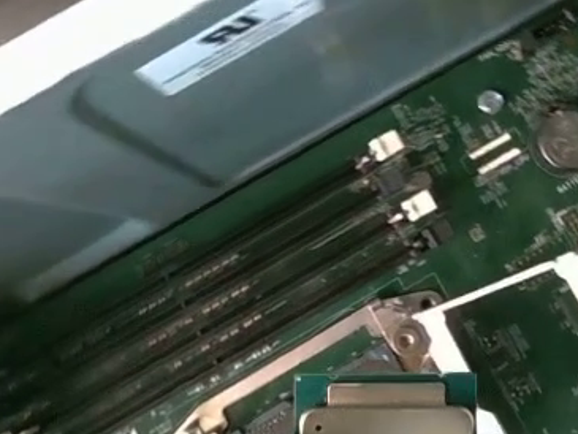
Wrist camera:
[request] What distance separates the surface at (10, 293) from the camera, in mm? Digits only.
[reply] 202
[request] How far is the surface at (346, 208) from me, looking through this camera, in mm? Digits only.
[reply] 198
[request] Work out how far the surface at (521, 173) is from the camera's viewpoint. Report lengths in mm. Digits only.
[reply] 198
